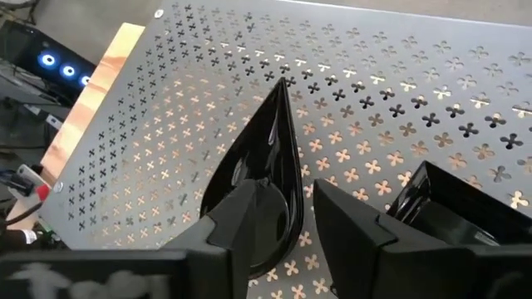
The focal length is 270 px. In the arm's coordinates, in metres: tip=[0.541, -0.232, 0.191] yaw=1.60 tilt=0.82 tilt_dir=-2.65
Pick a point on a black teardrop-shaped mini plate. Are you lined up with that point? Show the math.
Black teardrop-shaped mini plate: at (261, 158)
Where the gripper would land if lowered straight down: (305, 201)
Error right in the image ≈ -0.019 m
Error up in the image ≈ 0.022 m
Image right, in the arm's axes = (cos(yaw), sin(yaw)) = (cos(1.60), sin(1.60)) = (-0.029, 1.000)
Image up, in the arm's axes = (-sin(yaw), cos(yaw)) = (-1.000, -0.029)
Move = error right * image right + error up * image up = -0.019 * (-0.029, 1.000) + 0.022 * (-1.000, -0.029) = (-0.021, -0.020) m
Target = tip + move = (0.541, -0.232) + (-0.021, -0.020) = (0.520, -0.252) m
Length of the move = sqrt((-0.021)^2 + (-0.020)^2) = 0.029 m
Lined up (within 0.02 m)? 0.029 >= 0.02, so no
